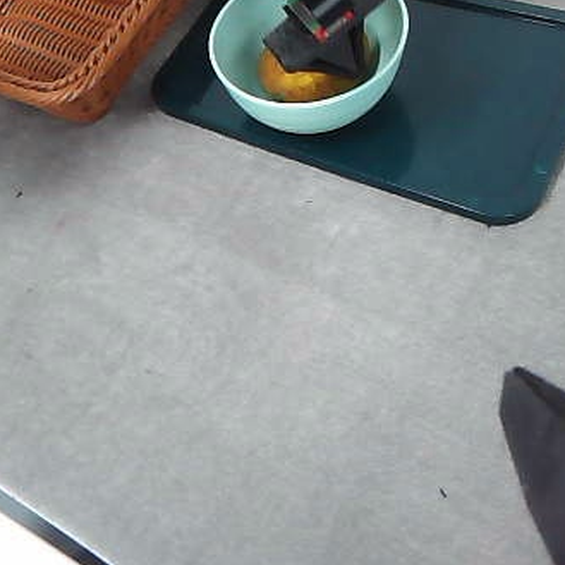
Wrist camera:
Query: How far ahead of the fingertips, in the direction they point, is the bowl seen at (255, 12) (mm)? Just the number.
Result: 406
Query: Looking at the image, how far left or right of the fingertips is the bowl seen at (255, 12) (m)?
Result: 0.025 to the right
